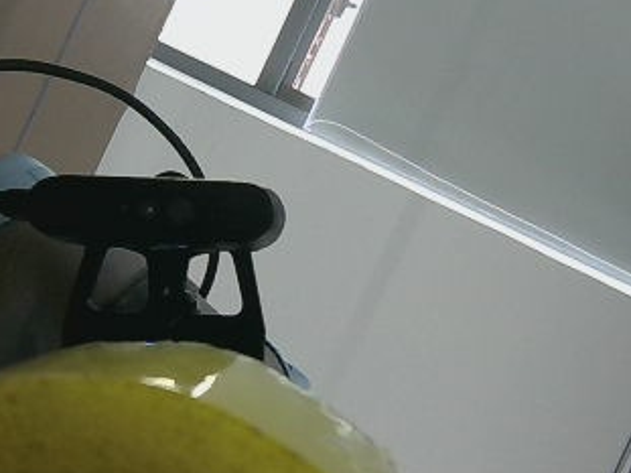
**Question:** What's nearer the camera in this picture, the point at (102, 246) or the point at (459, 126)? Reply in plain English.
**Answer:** Between the point at (102, 246) and the point at (459, 126), the one more in the foreground is the point at (102, 246).

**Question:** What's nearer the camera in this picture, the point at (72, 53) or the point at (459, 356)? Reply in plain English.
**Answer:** Between the point at (72, 53) and the point at (459, 356), the one more in the foreground is the point at (72, 53).

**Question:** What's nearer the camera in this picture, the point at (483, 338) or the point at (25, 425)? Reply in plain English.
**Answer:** Between the point at (483, 338) and the point at (25, 425), the one more in the foreground is the point at (25, 425).

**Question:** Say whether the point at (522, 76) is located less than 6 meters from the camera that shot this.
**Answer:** Yes.

